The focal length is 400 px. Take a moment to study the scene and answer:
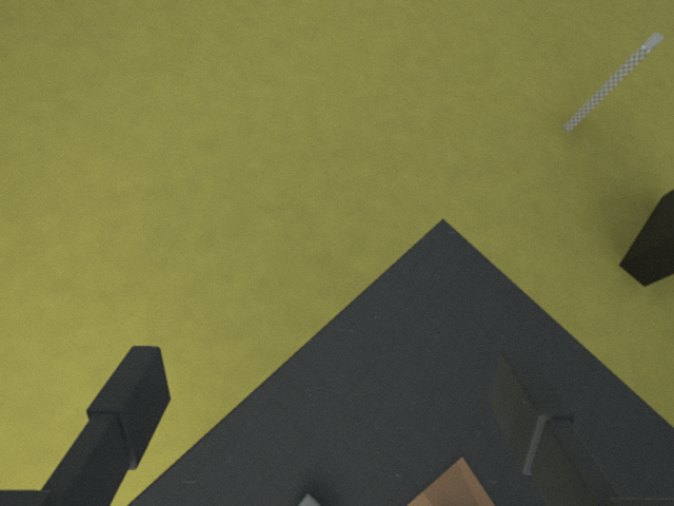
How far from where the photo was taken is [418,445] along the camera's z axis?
36.4cm

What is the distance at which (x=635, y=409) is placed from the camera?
0.434m

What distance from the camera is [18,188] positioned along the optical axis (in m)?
1.040

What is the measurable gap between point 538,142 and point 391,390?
5.156ft

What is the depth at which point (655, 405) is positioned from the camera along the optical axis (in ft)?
3.887

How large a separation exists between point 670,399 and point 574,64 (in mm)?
1564

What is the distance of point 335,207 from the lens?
49.25 inches

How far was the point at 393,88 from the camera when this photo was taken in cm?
158.8

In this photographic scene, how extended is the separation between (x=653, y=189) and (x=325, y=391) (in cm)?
187.1

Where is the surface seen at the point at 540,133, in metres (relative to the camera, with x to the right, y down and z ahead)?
(0.830, -0.488, 1.669)

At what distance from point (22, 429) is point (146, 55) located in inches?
46.34

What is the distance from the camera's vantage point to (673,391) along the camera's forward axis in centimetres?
122.2

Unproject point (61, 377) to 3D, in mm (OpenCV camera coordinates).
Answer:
(-600, 271, 863)

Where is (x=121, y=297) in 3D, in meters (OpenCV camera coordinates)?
(-0.527, 0.109, 0.972)

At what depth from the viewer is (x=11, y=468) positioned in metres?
0.772

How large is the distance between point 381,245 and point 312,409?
2.942ft

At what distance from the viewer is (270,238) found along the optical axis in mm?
1145
